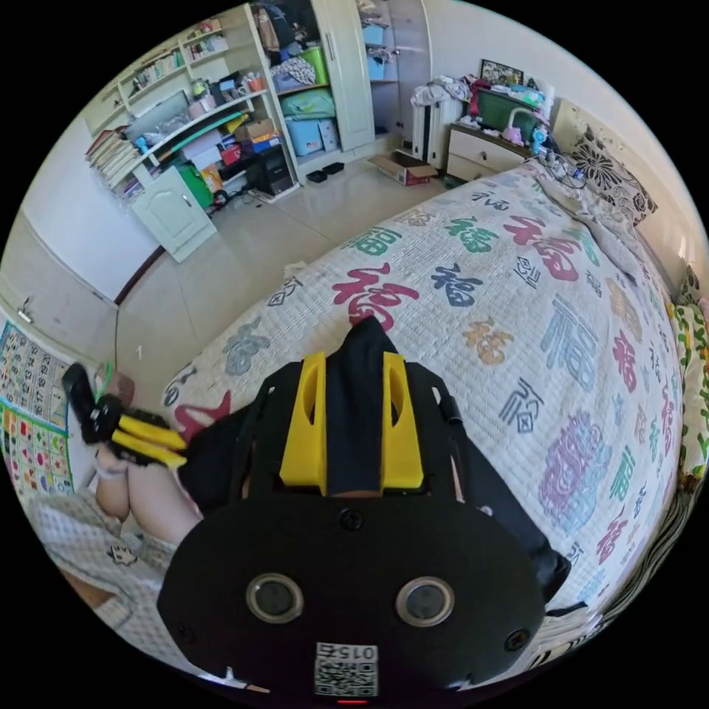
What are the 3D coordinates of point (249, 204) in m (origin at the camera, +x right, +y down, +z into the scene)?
(-0.833, -1.220, 1.258)

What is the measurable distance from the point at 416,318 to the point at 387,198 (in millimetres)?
1242

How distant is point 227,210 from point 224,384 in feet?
6.19

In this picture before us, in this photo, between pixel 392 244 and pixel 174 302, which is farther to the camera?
pixel 174 302

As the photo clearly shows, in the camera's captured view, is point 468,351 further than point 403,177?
No

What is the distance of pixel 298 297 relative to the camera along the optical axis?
29.1 cm

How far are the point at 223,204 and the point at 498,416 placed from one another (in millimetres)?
2273

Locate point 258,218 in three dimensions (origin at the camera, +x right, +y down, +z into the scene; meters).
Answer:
(-0.656, -0.950, 1.146)

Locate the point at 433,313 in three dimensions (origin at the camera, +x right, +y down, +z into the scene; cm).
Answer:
(10.5, -5.9, 26.2)

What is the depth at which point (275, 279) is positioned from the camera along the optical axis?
2.948ft

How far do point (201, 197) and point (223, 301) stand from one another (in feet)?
3.23

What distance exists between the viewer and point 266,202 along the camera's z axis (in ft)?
3.97

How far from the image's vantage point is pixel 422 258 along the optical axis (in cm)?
30.2

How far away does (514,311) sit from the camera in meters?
0.24

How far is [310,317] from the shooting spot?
276 millimetres

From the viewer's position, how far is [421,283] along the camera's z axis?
0.28 m

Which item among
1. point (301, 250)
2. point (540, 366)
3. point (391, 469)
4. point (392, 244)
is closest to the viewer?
point (391, 469)

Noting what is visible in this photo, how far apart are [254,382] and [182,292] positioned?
128.8 cm

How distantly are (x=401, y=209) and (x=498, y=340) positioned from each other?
114.2cm

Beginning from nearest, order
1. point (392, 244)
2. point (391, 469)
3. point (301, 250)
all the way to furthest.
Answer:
1. point (391, 469)
2. point (392, 244)
3. point (301, 250)

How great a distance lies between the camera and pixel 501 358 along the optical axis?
8.82 inches

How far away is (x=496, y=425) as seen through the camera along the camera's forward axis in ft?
0.65

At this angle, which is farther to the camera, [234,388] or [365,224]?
[365,224]
